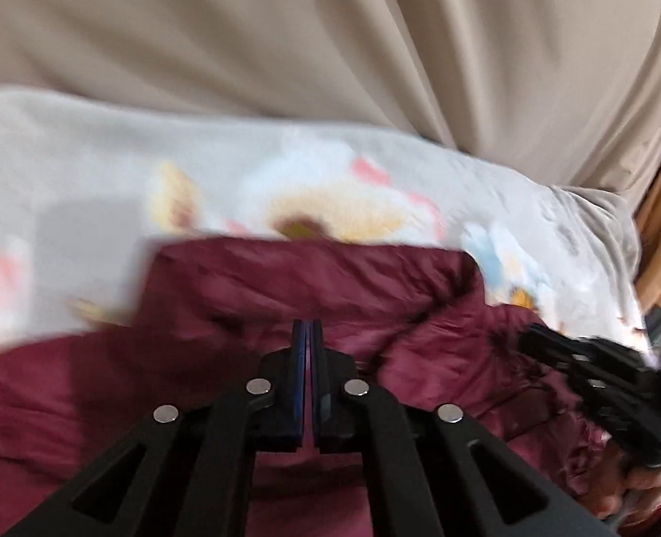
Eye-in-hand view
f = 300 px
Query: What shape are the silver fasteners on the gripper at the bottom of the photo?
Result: The silver fasteners are round.
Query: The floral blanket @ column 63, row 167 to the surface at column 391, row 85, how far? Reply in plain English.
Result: It comes to 277 millimetres.
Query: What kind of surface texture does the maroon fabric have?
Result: The maroon fabric looks wrinkled and creased.
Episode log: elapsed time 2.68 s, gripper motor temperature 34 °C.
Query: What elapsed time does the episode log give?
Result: The elapsed time is 2.68 s.
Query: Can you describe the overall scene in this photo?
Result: A black two-jaw gripper is in front of a crumpled maroon cloth item, which lies on a pale, printed fabric. Beige draped cloth hangs behind it, and another black gripper-like tool reaches in from the right, with part of a hand below it.
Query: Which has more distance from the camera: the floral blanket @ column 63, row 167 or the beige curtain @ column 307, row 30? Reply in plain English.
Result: The more distant is the beige curtain.
